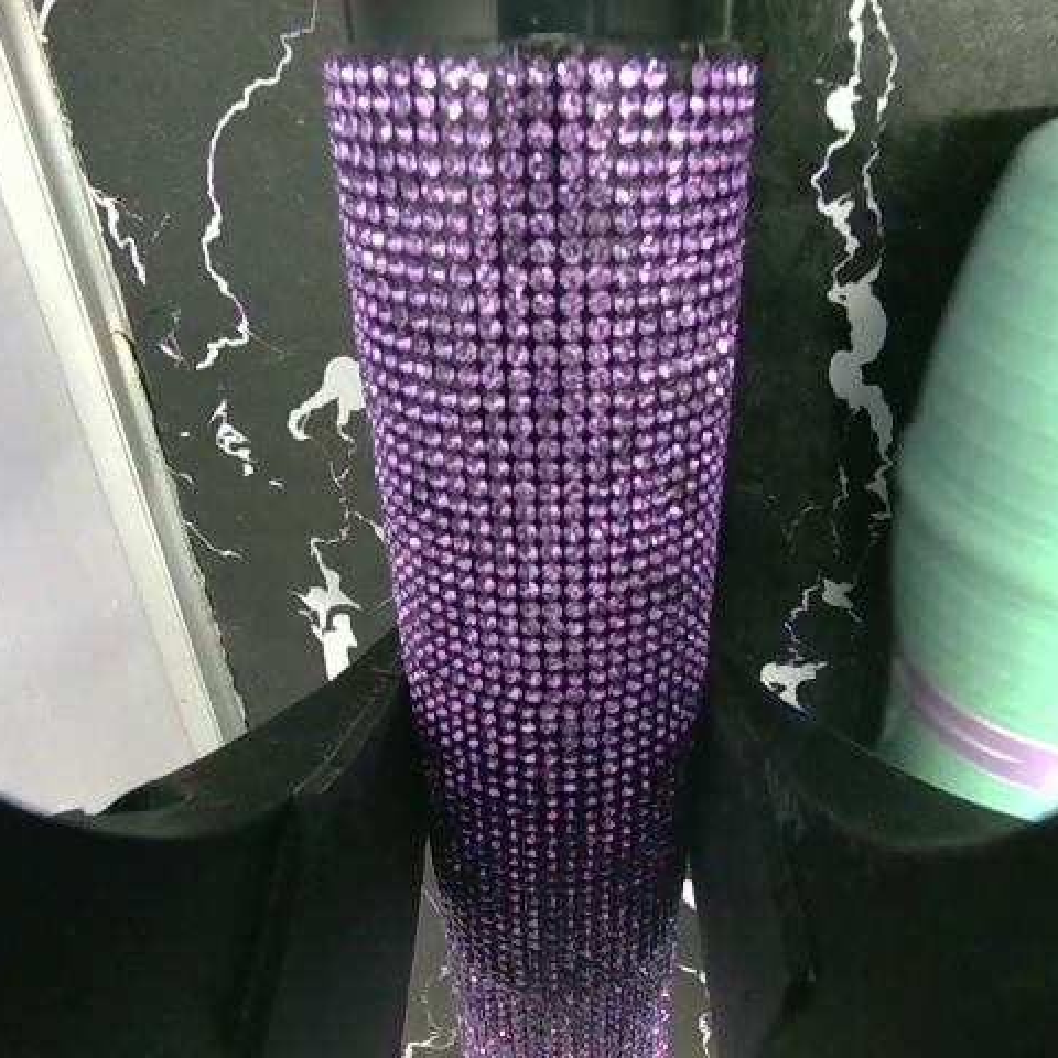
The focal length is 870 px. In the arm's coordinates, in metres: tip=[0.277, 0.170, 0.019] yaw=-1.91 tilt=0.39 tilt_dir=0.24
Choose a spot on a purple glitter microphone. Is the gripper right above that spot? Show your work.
Purple glitter microphone: pixel (545, 188)
Going straight down, the gripper lands at: (567, 618)
Gap right in the image ≈ 0.008 m (measured in the arm's xy plane; from this camera angle, the point appears left of the landing spot)
Gap up in the image ≈ 0.081 m
Image right, in the arm's axes = (cos(yaw), sin(yaw)) = (cos(-1.91), sin(-1.91)) = (-0.333, -0.943)
Image up, in the arm's axes = (-sin(yaw), cos(yaw)) = (0.943, -0.333)
Move = gap right × image right + gap up × image up = 0.008 × (-0.333, -0.943) + 0.081 × (0.943, -0.333) = (0.074, -0.035) m
Target = tip + move = (0.277, 0.170) + (0.074, -0.035) = (0.351, 0.135) m
Length of the move = √(0.074² + (-0.035)²) = 0.082 m
Lined up (within 0.02 m)? 0.082 ≥ 0.02, so no
